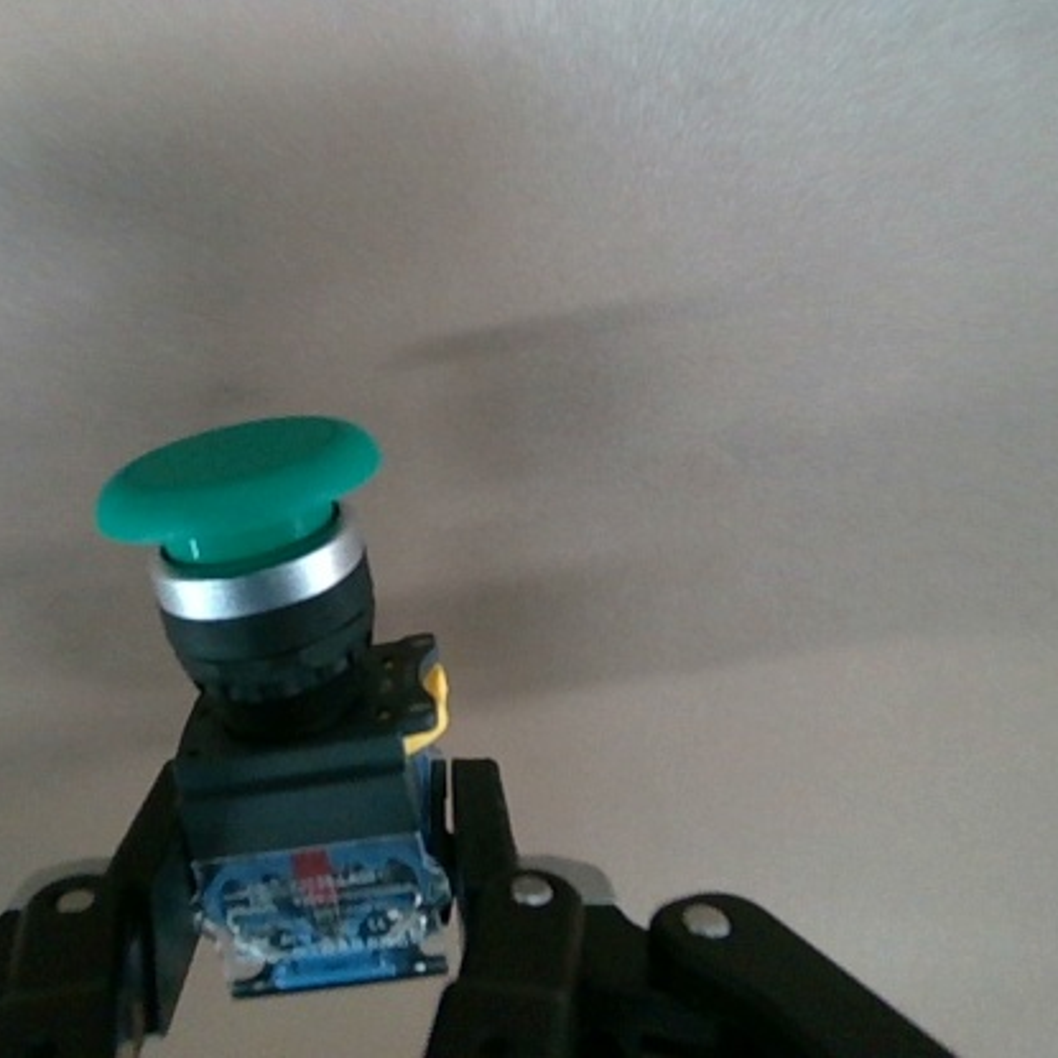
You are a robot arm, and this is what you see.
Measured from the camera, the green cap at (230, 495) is 126 mm away.
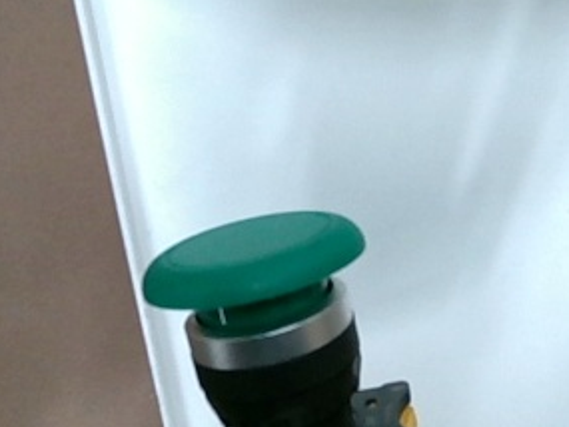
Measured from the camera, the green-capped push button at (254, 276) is 126 mm away.
